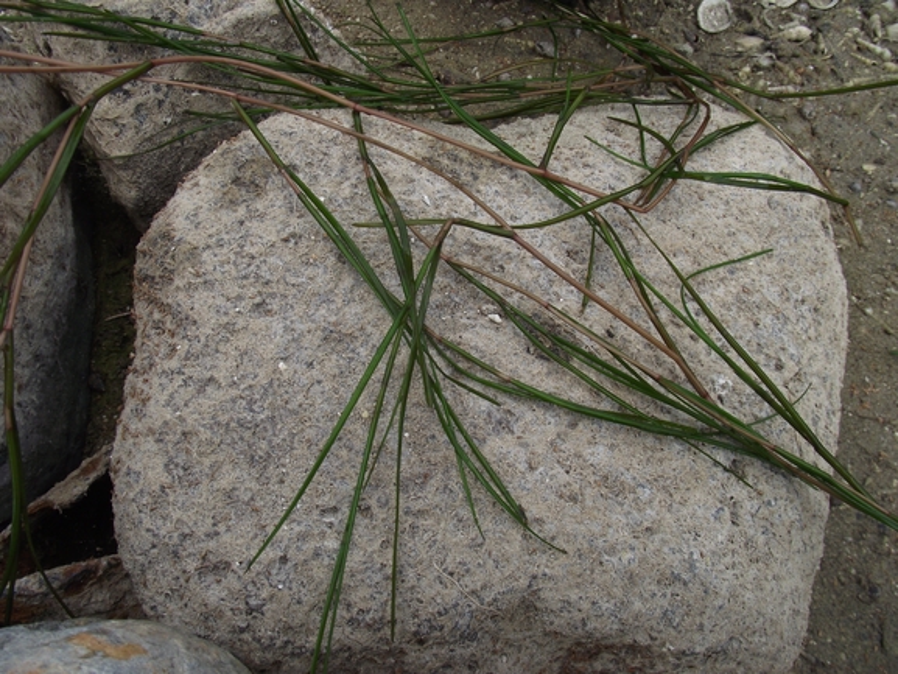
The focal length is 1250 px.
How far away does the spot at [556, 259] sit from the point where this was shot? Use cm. It's roughly 66.1 centimeters from the lens.
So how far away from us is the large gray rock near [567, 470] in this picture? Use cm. Around 62.0 centimeters.
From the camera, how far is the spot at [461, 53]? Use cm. Close to 89.8 centimeters.
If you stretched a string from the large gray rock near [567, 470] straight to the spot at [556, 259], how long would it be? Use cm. That's roughly 11.5 centimeters.
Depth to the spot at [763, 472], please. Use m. Maybe 0.643 meters.
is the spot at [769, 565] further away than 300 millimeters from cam yes
